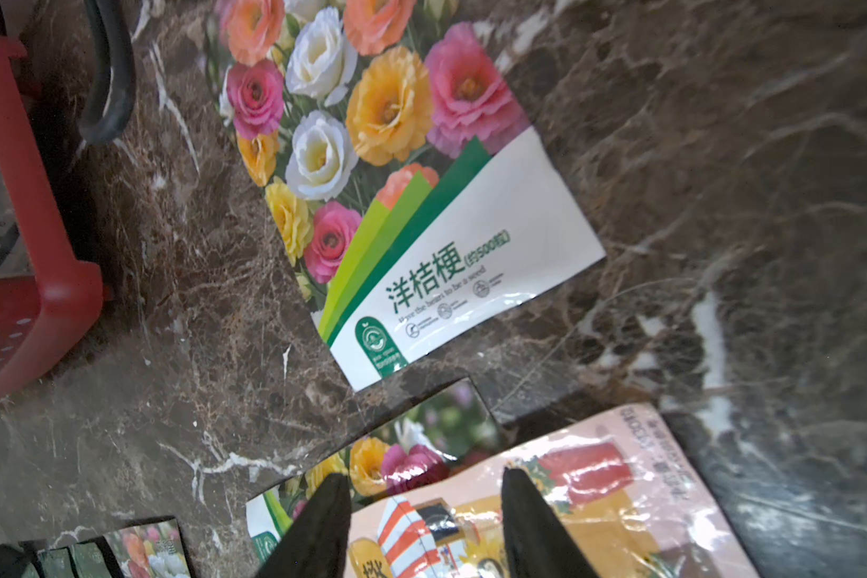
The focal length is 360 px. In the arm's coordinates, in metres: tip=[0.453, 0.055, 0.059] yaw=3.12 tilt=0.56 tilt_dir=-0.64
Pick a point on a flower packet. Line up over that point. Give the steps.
Flower packet: pixel (392, 153)
Going straight down, the gripper lands at: (481, 412)
Offset right in the image ≈ -0.037 m
Offset up in the image ≈ 0.090 m
Image right, in the arm's axes = (cos(yaw), sin(yaw)) = (cos(3.12), sin(3.12)) = (-1.000, 0.022)
Image up, in the arm's axes = (-sin(yaw), cos(yaw)) = (-0.022, -1.000)
Move = offset right · image right + offset up · image up = -0.037 · (-1.000, 0.022) + 0.090 · (-0.022, -1.000) = (0.035, -0.091) m
Goal = tip + move = (0.453, 0.055) + (0.035, -0.091) = (0.488, -0.036) m
Length of the move = √(0.035² + (-0.091)²) = 0.097 m
Lined up before moving (within 0.02 m)? 0.097 ≥ 0.02, so no
